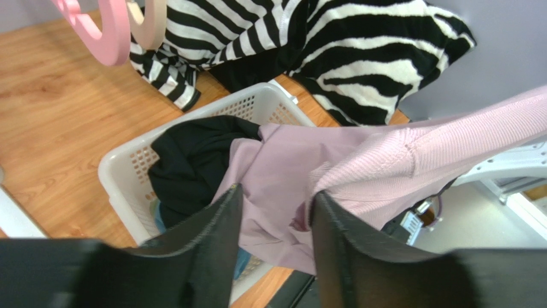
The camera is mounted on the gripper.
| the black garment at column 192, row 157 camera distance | 0.419 meters. |
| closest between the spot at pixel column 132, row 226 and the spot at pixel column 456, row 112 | The spot at pixel column 132, row 226. |
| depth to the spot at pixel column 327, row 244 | 0.087 meters. |
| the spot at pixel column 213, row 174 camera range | 0.389 meters. |
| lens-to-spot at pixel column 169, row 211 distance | 0.389 meters. |
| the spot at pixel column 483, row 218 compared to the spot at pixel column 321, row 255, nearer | The spot at pixel column 321, row 255. |
